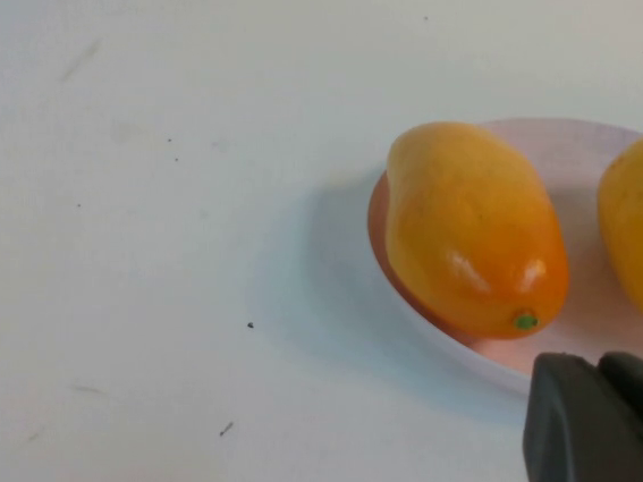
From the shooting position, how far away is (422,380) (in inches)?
10.26

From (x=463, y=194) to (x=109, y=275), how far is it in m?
0.164

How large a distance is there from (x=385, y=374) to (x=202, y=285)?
9.4 cm

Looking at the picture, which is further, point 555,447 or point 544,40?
point 544,40

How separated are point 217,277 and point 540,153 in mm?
183

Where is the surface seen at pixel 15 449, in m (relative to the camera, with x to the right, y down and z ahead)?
(-0.110, 0.075, 0.246)

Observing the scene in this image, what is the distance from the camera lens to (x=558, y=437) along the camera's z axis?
9.6 centimetres

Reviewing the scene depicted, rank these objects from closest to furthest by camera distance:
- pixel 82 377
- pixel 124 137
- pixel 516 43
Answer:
pixel 82 377
pixel 124 137
pixel 516 43

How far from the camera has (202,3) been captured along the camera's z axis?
1.792 ft

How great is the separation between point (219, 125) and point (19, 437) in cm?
21.7

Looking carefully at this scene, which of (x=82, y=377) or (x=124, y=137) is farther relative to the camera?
(x=124, y=137)

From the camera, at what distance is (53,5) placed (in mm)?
551

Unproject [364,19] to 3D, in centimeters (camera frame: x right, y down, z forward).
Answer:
(3.2, -16.3, 51.3)

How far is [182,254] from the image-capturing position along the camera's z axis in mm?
322

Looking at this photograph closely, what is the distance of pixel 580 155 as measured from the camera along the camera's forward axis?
36.2cm

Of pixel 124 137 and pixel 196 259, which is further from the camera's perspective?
pixel 124 137

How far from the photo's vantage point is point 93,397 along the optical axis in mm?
261

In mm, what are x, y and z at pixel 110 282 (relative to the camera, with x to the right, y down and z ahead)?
(-95, 19, 309)

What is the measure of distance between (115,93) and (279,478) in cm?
29.7

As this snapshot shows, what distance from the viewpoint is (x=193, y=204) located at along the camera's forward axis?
0.351m

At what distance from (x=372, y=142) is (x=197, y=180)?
0.100 metres

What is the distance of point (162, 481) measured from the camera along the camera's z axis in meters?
0.234

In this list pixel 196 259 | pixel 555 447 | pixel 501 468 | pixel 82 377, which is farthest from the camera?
pixel 196 259
